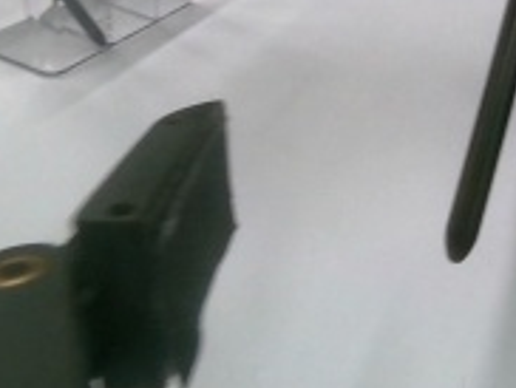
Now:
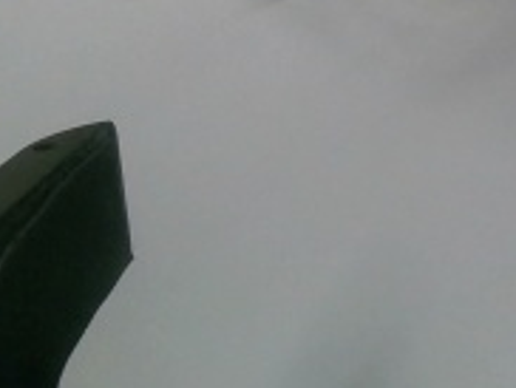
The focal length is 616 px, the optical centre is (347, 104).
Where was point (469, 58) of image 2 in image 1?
[312, 168]
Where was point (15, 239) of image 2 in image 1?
on the gripper
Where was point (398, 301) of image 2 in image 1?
out of view
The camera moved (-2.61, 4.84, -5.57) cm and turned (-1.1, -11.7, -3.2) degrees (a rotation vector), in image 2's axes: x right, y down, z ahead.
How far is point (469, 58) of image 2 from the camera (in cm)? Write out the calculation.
Same point in image 1: (312, 168)
Lens distortion: small
With the camera's turn undone = (312, 168) rotated by (1.1, 11.7, 3.2) degrees = (435, 158)
Parallax in y = 158 - 58 = 100 px
Pixels from centre = 158 - 104 = 54 px
Depth = (focal length * move down - pixels from centre * move ahead) / parallax = (616 * 4.84 - 54 * (-5.57)) / 100 = (2981.44 - (-300.78)) / 100 = 3282.22 / 100 = 32.8 cm
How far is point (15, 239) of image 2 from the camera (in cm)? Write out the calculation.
Same point in image 1: it moves with the camera, so can't triangulate
Estimated depth ≈ 6.6 cm
